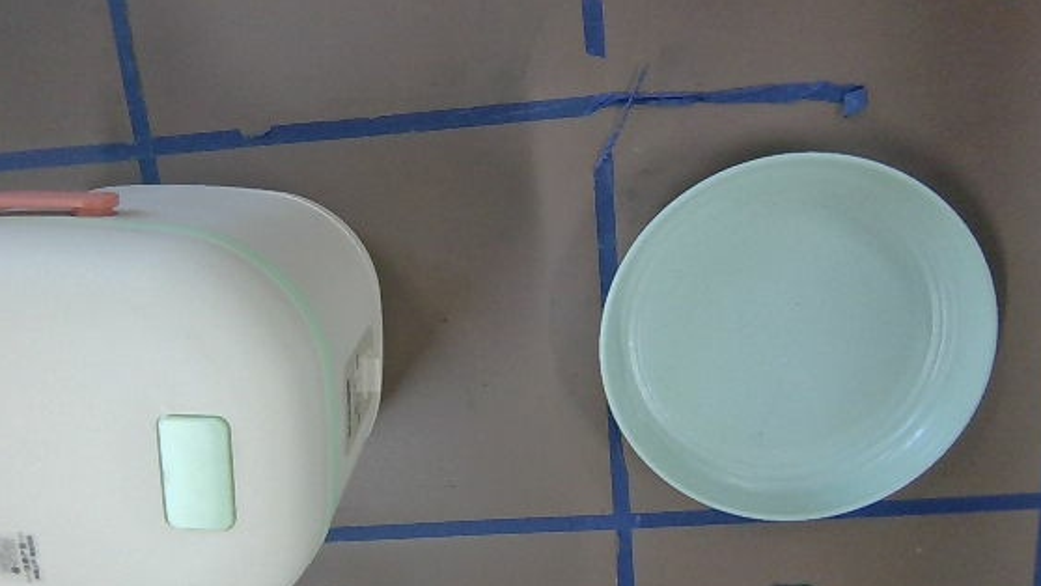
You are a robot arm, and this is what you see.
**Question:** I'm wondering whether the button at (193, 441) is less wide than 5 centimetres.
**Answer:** Yep

